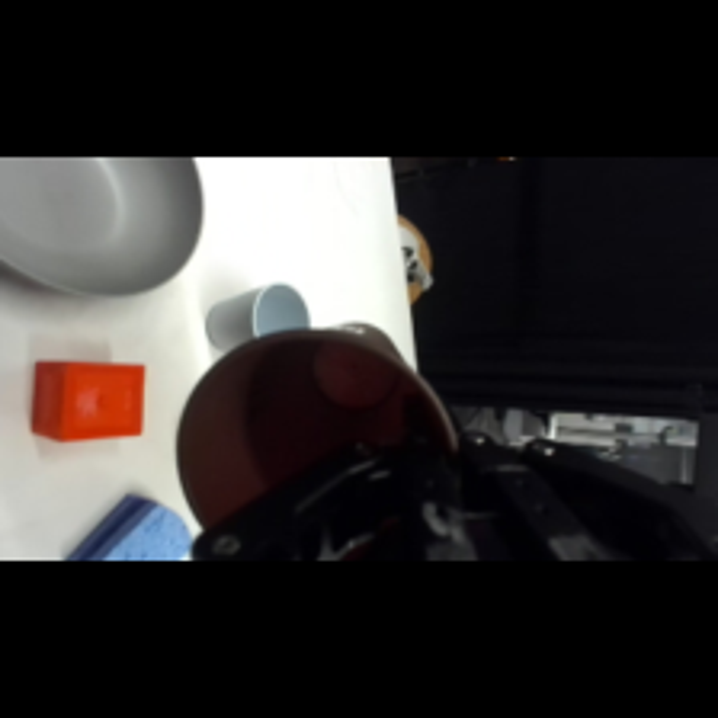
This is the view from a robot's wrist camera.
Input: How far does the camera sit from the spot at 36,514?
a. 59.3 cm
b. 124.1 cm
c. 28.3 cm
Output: c
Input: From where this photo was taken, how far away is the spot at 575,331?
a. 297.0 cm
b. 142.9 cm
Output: b
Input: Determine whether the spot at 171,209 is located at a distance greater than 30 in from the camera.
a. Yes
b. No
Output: b
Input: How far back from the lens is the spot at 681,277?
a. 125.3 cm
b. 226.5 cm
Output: a
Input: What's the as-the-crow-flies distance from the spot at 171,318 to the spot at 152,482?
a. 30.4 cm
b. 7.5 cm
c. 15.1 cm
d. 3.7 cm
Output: c
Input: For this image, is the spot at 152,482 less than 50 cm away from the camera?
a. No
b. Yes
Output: b
